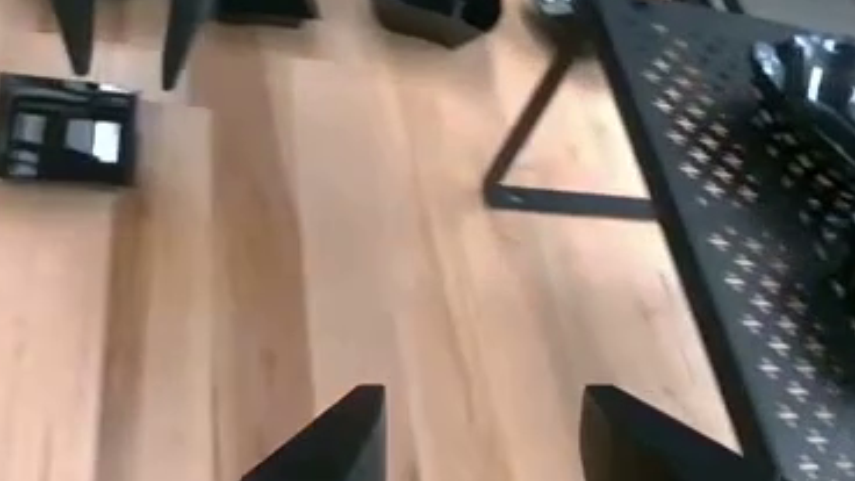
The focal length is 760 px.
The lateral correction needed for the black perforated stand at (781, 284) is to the right.
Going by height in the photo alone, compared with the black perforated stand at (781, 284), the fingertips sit lower.
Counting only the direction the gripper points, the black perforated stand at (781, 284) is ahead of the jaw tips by 0.149 metres.
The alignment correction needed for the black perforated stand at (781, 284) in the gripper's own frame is 0.113 metres right and 0.037 metres down.
